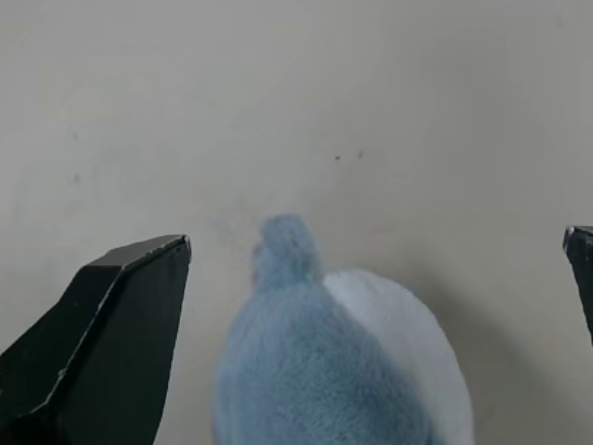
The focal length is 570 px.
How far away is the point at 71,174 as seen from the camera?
0.855ft

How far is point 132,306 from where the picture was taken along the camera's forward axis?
0.079 metres

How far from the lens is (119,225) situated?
242 millimetres

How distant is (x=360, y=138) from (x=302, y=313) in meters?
0.111

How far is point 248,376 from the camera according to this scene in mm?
149

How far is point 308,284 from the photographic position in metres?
0.162

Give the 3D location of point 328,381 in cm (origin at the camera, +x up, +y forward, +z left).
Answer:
(-3.9, 14.2, -0.8)

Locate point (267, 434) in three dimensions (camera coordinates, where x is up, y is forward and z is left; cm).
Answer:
(-5.1, 14.0, 0.7)

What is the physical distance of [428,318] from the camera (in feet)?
0.519

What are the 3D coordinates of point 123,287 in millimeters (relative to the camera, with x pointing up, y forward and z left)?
(-9, 77, 23)

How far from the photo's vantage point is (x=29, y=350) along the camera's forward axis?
0.067 m

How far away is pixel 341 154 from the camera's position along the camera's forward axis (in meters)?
0.239

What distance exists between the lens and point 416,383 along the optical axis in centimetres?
14.3
